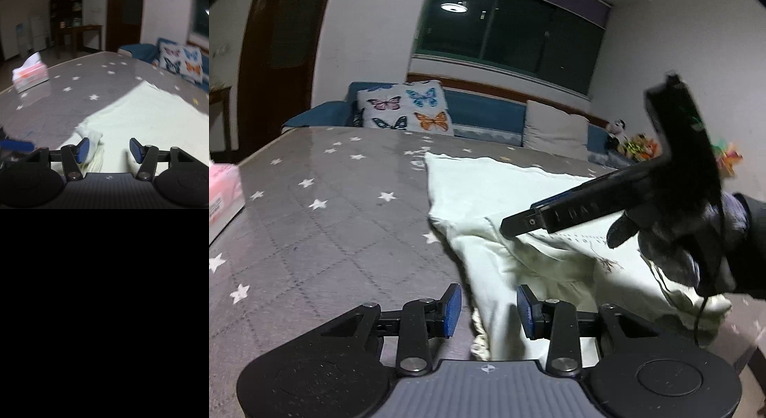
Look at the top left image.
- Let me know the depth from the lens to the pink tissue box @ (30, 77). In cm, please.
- Around 32.7 cm.
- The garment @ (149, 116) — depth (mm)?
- Around 236 mm.
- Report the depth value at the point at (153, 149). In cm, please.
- Around 8.9 cm.
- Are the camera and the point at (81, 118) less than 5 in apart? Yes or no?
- No.
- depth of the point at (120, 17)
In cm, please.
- Around 197.4 cm.
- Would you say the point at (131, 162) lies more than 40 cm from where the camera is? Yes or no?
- No.
